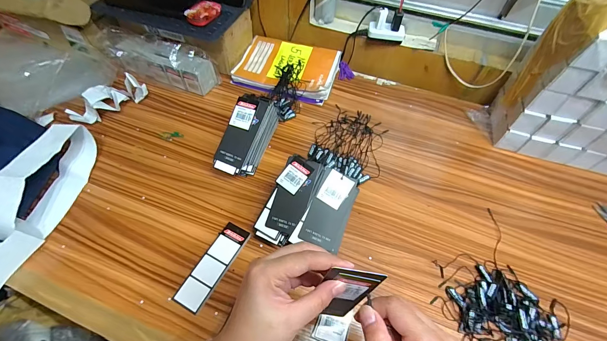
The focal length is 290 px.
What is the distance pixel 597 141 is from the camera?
0.463m

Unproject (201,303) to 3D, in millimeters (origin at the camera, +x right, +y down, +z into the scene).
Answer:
(-128, 168, 359)

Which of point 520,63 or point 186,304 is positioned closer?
point 186,304

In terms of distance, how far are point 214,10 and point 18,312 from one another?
56.2 centimetres

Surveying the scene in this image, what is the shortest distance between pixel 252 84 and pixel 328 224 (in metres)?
0.350

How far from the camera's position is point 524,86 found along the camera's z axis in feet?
1.580

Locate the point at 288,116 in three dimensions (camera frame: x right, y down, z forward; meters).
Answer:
(-0.029, -0.103, 0.549)

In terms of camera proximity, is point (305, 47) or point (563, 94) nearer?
point (563, 94)

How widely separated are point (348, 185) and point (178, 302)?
0.269 m

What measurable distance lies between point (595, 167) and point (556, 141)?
0.090 metres

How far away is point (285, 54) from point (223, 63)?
0.136m

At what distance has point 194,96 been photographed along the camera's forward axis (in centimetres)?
58.1

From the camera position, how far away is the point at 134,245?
405 millimetres

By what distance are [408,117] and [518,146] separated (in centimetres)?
19.3

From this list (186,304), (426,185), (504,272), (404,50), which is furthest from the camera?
(404,50)

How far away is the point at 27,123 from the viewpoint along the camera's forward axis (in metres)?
0.498

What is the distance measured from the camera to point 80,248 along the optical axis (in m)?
0.396

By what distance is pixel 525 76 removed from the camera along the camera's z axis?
48.3cm

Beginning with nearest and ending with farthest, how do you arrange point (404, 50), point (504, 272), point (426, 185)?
point (504, 272)
point (426, 185)
point (404, 50)

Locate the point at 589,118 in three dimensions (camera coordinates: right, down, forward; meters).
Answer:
(0.435, -0.080, 0.442)

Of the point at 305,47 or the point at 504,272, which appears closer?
the point at 504,272

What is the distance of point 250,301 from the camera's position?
22.4cm

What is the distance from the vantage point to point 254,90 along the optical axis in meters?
0.586
